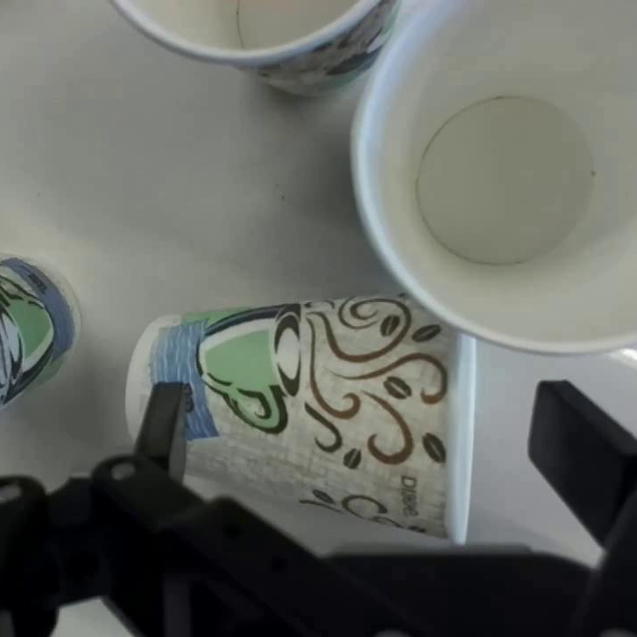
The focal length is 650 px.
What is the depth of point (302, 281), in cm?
27.2
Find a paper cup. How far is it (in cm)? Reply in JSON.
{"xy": [328, 421], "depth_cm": 20.3}
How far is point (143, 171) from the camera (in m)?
0.281
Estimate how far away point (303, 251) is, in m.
0.269
